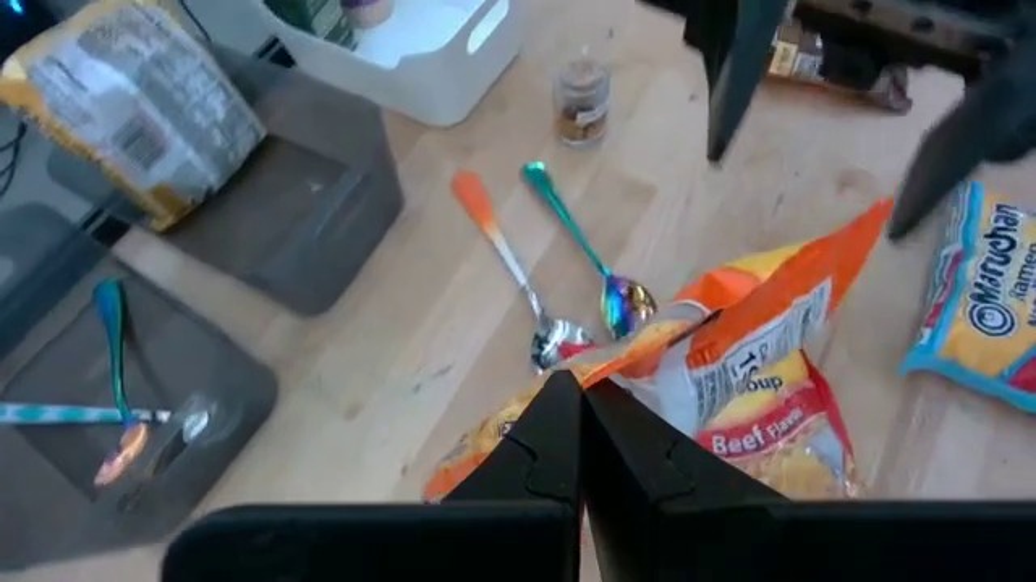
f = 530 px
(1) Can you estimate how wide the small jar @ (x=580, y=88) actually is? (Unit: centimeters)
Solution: 3.6 cm
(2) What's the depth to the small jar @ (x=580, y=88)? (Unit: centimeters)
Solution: 35.8 cm
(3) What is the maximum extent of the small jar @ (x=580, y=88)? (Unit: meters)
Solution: 0.064 m
